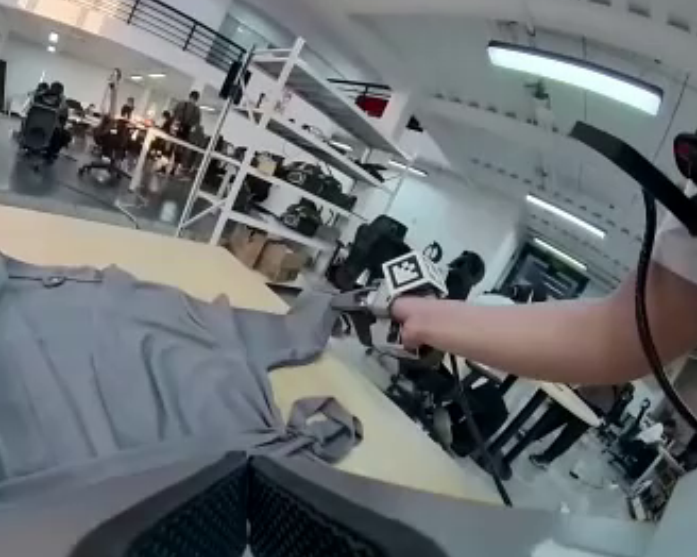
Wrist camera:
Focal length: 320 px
For this photo, is the robe at pixel (58,381) or the spot at (7,290) closer to the camera? -> The robe at pixel (58,381).
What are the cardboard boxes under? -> The white metal shelves.
Can you tell how far the spot at (491,98) is from the camera (meters)? -> 3.454 meters.
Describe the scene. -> A grey garment lies spread over a pale surface in a large, bright indoor workspace, and an outstretched arm holds a gripping device with a black-and-white marker cube at the garment's edge. Behind it are white metal shelves holding dark items and boxes, with people, chairs and desks further back. Long lights hang from the white ceiling.
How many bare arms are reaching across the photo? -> There is one bare arm.
Check whether the spot at (120,220) lies at a greater depth than the spot at (489,339). -> Yes.
